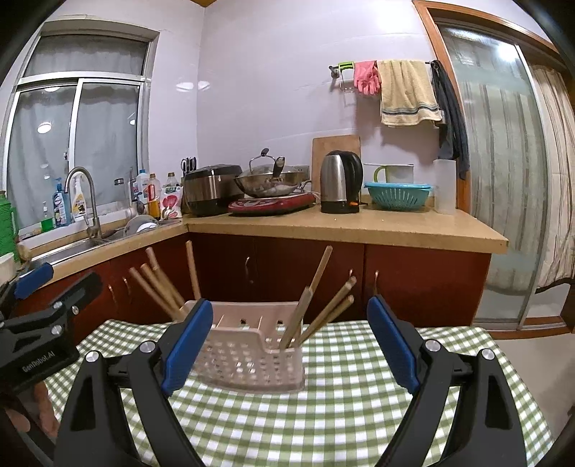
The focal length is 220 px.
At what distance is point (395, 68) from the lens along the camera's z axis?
69.9cm

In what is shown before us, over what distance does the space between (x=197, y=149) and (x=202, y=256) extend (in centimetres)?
105.6

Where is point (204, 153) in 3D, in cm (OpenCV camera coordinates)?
(-63.9, -67.2, 148.6)

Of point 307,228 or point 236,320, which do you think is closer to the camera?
point 236,320

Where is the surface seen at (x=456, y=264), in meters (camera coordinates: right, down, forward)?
(0.433, 0.058, 0.449)

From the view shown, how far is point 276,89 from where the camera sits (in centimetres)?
110.0

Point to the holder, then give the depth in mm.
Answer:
[248,348], 267 mm

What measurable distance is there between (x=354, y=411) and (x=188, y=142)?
1776mm

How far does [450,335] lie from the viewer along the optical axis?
351 millimetres

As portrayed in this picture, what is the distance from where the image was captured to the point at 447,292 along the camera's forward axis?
477 mm

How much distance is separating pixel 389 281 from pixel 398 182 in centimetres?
44.7

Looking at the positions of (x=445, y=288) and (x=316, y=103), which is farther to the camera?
(x=316, y=103)

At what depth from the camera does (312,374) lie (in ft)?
1.100

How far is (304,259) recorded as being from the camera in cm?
65.8

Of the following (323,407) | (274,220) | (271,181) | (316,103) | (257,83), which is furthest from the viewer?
(257,83)

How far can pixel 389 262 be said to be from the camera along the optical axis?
540mm

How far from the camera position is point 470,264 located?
16.88 inches

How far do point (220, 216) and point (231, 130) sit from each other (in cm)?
74.9
